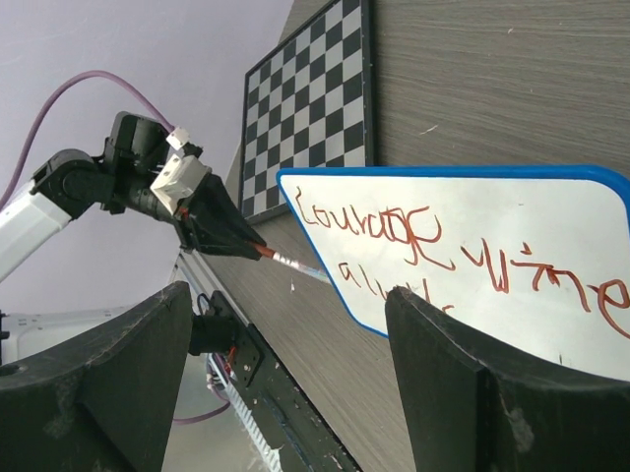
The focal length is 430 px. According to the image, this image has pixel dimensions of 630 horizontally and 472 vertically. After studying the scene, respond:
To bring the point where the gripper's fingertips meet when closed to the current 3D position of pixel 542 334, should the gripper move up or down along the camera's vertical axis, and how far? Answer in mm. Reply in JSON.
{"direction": "down", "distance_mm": 44}

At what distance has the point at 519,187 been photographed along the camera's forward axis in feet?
0.733

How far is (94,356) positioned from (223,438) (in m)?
0.704

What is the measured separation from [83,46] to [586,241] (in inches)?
30.22

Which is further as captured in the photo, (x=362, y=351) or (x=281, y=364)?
(x=281, y=364)

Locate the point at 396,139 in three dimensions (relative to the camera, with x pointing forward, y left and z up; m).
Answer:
(0.531, -0.099, 0.119)

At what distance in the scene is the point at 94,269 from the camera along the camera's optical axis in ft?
2.831

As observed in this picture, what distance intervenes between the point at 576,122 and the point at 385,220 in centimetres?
19.9

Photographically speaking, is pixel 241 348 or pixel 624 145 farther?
pixel 241 348

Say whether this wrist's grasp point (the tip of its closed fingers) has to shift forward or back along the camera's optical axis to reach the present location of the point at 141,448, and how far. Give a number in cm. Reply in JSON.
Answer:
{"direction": "back", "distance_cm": 5.1}

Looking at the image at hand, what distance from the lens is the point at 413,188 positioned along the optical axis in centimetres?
28.3

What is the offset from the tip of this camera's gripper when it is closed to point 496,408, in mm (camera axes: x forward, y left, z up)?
(-80, -39, -8)

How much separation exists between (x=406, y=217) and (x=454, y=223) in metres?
0.041

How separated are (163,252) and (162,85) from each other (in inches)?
14.22

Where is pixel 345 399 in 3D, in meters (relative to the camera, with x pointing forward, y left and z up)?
(0.520, -0.036, -0.201)

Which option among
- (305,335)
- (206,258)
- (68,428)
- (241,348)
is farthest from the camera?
(206,258)

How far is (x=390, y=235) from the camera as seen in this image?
1.101ft

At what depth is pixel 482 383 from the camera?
0.074 m

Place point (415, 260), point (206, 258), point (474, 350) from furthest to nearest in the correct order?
point (206, 258), point (415, 260), point (474, 350)

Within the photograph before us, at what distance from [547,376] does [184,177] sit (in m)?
0.426

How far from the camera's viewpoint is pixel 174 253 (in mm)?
956

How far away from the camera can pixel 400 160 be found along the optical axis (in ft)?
1.709

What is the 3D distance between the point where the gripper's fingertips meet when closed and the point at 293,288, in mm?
486

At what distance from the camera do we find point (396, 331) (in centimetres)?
13.4

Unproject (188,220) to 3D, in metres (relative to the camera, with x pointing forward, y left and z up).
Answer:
(0.498, 0.150, 0.018)

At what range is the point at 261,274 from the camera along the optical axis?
705 mm

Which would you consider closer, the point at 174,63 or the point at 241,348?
the point at 241,348
